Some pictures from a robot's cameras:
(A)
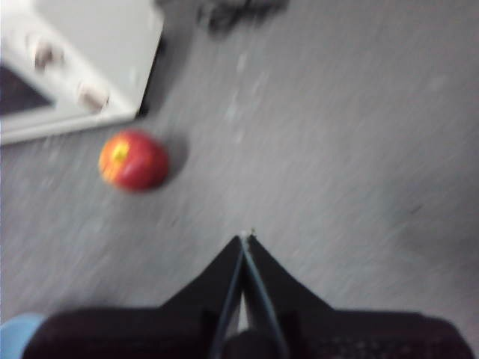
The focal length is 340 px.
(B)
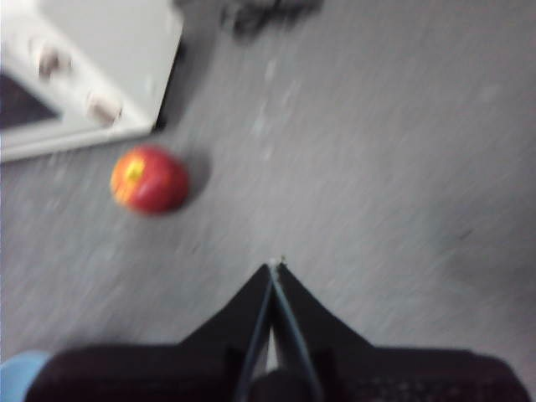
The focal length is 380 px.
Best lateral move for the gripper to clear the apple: right.
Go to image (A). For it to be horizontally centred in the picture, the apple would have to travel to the right.
